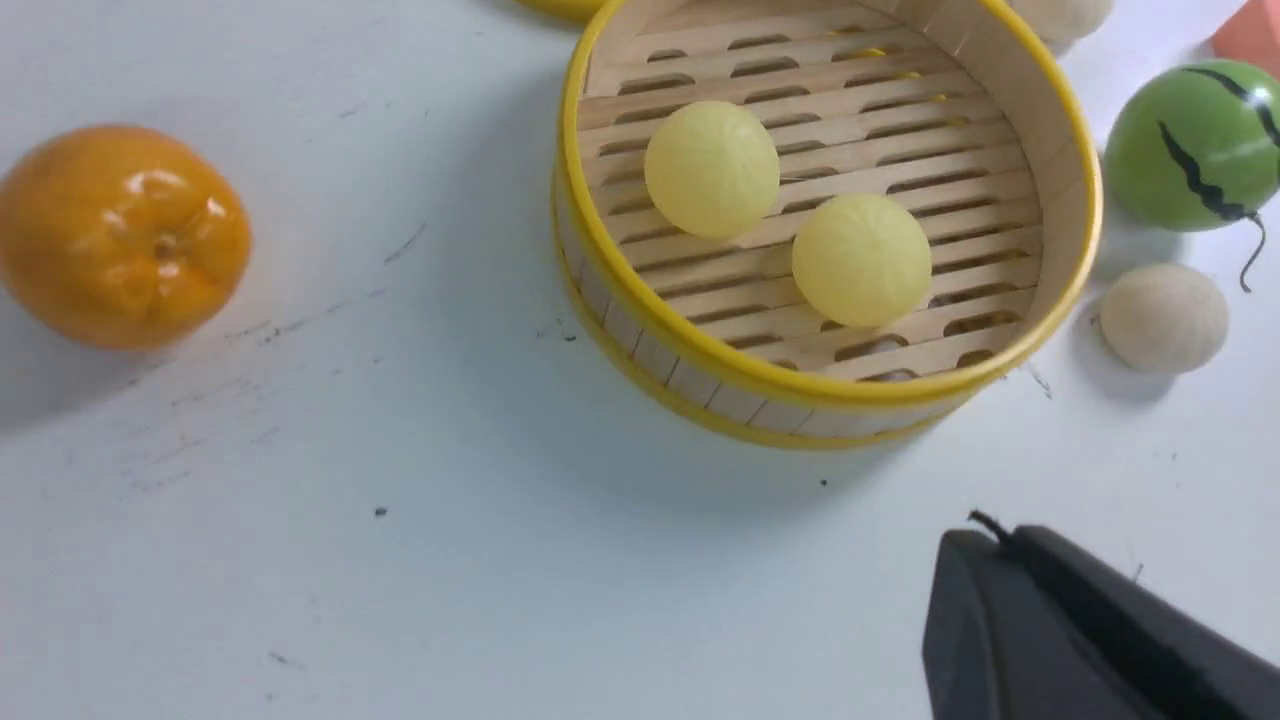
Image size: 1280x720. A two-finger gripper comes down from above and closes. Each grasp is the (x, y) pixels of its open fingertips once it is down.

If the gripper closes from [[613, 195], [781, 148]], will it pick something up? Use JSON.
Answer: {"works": true}

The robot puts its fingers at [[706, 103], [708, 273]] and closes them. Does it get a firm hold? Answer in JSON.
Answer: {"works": true}

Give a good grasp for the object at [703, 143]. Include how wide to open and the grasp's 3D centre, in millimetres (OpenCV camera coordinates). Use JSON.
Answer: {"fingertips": [[688, 100], [710, 273]], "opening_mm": 80, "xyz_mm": [22, -77, 370]}

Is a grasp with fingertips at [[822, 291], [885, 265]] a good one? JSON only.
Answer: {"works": false, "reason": "too_narrow"}

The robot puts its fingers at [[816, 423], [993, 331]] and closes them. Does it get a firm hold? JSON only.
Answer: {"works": false, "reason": "misses"}

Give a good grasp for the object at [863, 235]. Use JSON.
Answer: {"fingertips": [[760, 252], [943, 290]]}

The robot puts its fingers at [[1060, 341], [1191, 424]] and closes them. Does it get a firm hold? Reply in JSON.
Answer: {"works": false, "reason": "slips"}

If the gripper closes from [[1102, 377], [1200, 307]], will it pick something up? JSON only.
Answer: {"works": true}

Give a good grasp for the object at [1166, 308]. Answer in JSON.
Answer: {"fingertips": [[1094, 267], [1196, 396]]}

